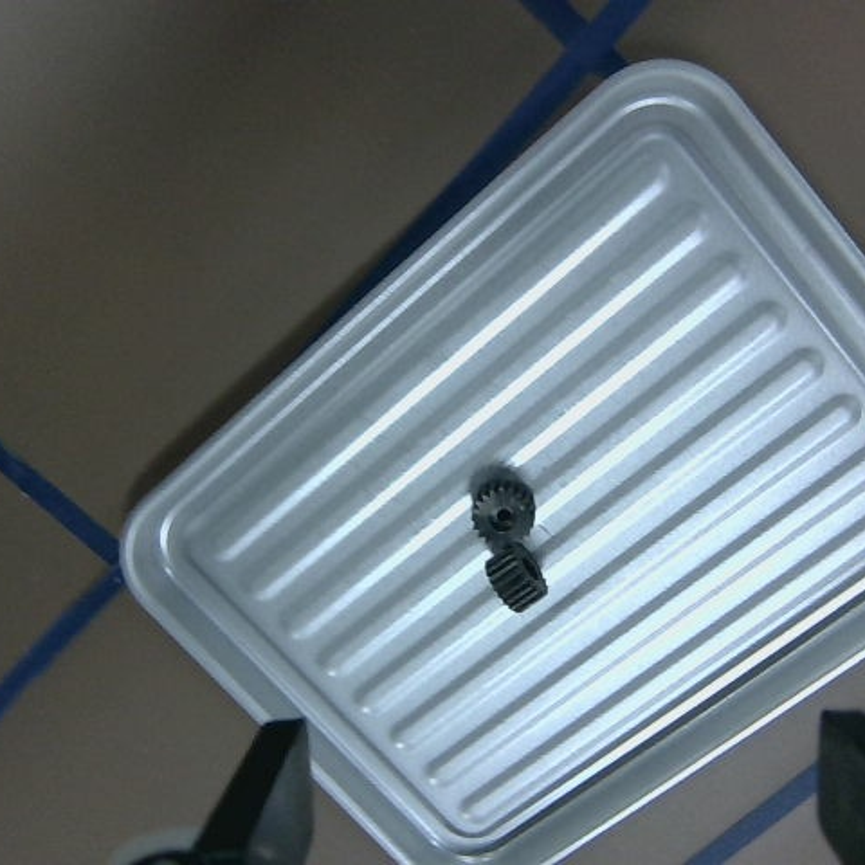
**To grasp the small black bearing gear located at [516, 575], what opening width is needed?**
It's about 1.7 centimetres across.

